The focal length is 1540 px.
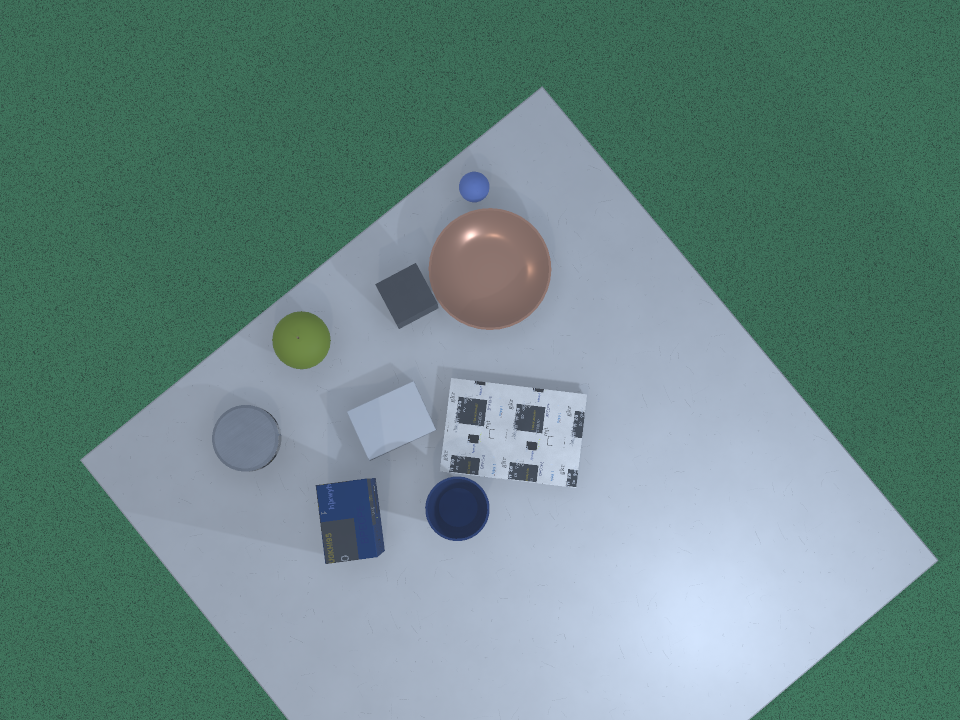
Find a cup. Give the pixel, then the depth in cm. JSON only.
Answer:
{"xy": [457, 508], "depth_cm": 198.7}

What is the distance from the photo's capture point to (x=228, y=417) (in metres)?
1.964

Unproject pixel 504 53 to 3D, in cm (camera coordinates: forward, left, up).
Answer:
(266.0, -4.2, 52.8)

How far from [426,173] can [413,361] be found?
0.715m

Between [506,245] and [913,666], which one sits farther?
[913,666]

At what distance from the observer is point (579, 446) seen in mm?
1980

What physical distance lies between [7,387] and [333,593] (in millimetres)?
915

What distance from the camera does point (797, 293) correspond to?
2630mm

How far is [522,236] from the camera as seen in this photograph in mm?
2000

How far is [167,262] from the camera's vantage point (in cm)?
263.1

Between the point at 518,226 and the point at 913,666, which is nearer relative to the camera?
the point at 518,226

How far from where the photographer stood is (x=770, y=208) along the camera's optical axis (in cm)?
264.1

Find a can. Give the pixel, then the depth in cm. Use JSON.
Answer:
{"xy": [246, 438], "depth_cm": 196.2}

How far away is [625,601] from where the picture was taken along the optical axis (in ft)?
6.505

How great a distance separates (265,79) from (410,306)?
0.864 metres

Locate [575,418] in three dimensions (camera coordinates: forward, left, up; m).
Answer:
(1.983, -0.123, -0.075)

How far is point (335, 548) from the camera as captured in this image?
1.832 meters

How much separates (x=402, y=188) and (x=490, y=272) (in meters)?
0.673

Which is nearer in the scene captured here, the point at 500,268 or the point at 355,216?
the point at 500,268
